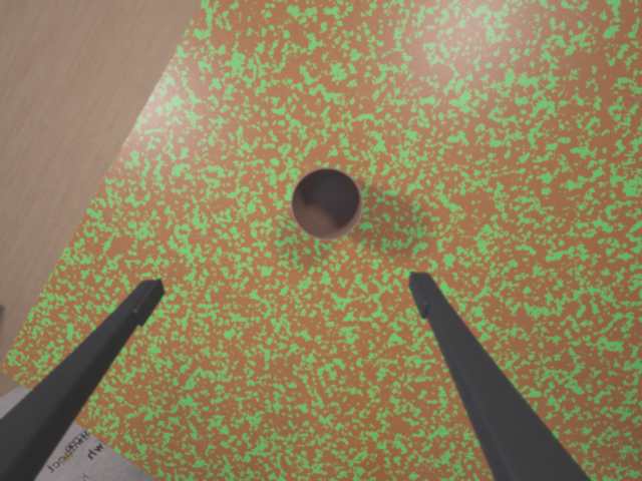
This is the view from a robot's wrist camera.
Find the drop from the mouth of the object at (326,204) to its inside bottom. 6cm
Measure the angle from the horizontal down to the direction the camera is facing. 79°
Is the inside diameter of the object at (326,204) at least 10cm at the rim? no
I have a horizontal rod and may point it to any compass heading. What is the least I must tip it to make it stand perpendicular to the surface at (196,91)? 90°
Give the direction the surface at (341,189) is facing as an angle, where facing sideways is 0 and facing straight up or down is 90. 90°
